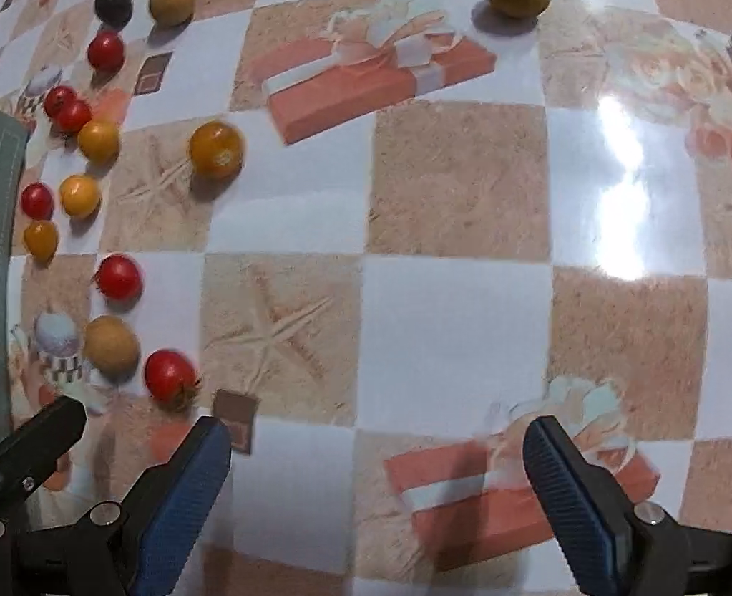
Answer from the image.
How far away does the spot at column 230, row 86 sit from the point where this was shot?
A. 87 mm
B. 177 mm
C. 359 mm
Answer: B.
Is the spot at column 191, row 582 or is the spot at column 1, row 341 the farther one from the camera?
A. the spot at column 1, row 341
B. the spot at column 191, row 582
Answer: A.
Would you say the spot at column 51, row 84 is behind the spot at column 180, row 159, depth-wise, from the camera's view?
A. Yes
B. No
Answer: A.
Tell me the distance from the viewpoint to the spot at column 185, row 322.
A. 352 mm
B. 40 mm
C. 83 mm
D. 170 mm
Answer: D.
Estimate the distance from the camera to the spot at column 260, row 289.
A. 92 mm
B. 297 mm
C. 534 mm
D. 165 mm
Answer: D.
Can you estimate how far the spot at column 185, row 322 is from the spot at column 51, row 84?
A. 204 mm
B. 115 mm
Answer: A.
